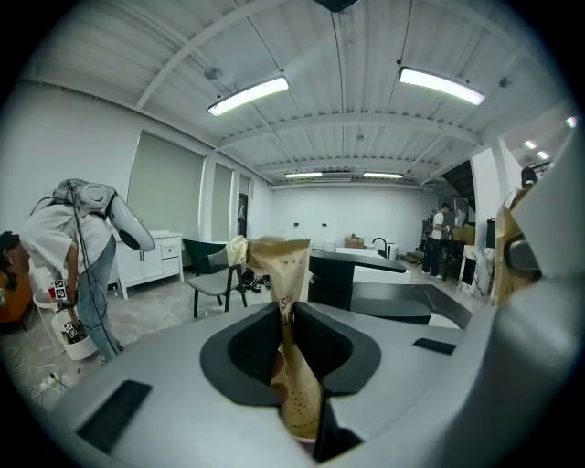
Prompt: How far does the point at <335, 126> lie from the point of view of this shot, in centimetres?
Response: About 215 centimetres

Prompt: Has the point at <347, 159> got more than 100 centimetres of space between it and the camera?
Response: Yes

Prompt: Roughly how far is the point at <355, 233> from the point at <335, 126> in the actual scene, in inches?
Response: About 138 inches

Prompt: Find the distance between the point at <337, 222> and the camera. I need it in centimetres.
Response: About 473 centimetres

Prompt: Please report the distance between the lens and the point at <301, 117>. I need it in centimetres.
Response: About 199 centimetres

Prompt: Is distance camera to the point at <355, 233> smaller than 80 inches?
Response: No

